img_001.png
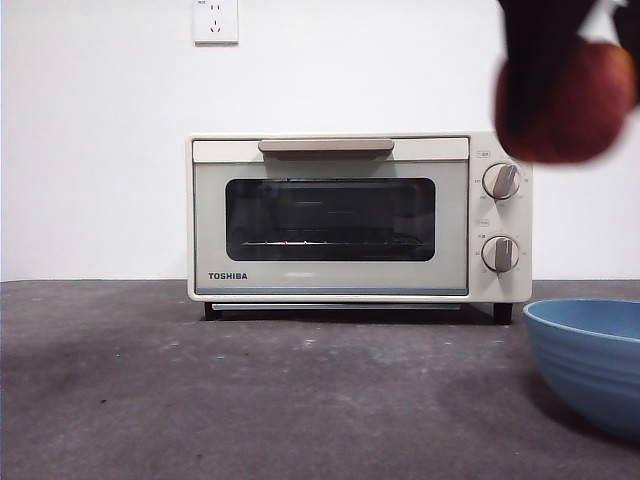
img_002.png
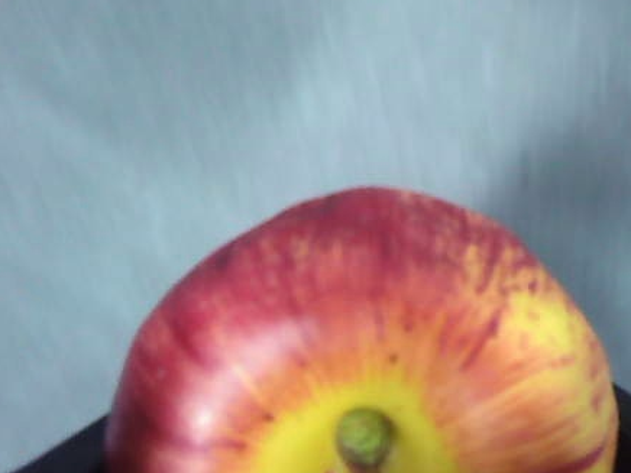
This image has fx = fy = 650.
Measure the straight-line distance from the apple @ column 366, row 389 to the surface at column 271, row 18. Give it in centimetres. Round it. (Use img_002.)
26

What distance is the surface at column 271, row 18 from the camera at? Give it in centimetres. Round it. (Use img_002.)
30

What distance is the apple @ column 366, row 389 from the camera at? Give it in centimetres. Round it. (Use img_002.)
7

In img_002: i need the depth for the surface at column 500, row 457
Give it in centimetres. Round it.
7

